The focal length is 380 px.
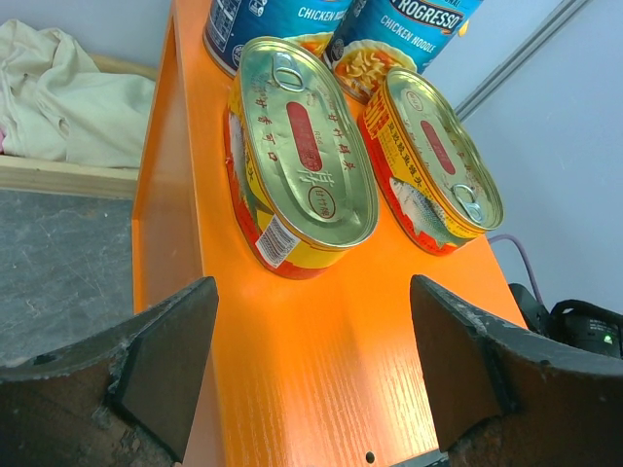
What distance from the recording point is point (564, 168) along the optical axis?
2.690 feet

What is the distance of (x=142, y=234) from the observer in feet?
1.61

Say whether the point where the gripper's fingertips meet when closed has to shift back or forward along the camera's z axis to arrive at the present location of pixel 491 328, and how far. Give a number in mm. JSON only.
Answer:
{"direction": "back", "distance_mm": 59}

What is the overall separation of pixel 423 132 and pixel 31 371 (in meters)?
0.27

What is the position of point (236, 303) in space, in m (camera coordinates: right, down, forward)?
(-0.039, 0.034, 0.185)

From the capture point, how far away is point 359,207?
0.20 meters

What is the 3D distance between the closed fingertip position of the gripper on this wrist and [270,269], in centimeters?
5.3

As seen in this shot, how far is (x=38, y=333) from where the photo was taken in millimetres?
426

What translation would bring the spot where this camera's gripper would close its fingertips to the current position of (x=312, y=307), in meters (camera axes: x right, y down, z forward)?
(0.000, 0.021, 0.056)

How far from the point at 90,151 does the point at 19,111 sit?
8.8 cm

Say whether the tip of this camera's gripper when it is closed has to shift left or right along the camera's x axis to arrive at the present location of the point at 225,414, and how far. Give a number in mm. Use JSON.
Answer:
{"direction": "left", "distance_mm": 36}

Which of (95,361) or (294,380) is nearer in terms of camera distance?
(95,361)

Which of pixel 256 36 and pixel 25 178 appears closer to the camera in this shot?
pixel 256 36

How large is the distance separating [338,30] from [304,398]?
0.27 meters

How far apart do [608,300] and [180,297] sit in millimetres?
900

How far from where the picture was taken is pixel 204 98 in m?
0.24

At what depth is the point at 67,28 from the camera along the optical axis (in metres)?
0.56

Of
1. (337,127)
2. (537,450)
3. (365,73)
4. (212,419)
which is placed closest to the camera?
(537,450)

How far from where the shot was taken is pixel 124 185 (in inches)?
20.74

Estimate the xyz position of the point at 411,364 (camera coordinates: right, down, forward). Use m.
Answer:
(0.054, 0.076, 0.217)

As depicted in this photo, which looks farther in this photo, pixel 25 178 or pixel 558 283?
pixel 558 283

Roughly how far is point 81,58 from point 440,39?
1.773 ft

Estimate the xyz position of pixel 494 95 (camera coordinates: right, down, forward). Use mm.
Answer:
(451, -347, 955)

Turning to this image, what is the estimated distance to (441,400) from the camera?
0.362 ft

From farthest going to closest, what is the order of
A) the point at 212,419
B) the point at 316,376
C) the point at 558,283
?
the point at 558,283 → the point at 316,376 → the point at 212,419

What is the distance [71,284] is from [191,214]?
1.178 feet

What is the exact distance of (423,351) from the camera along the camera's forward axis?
0.421 ft
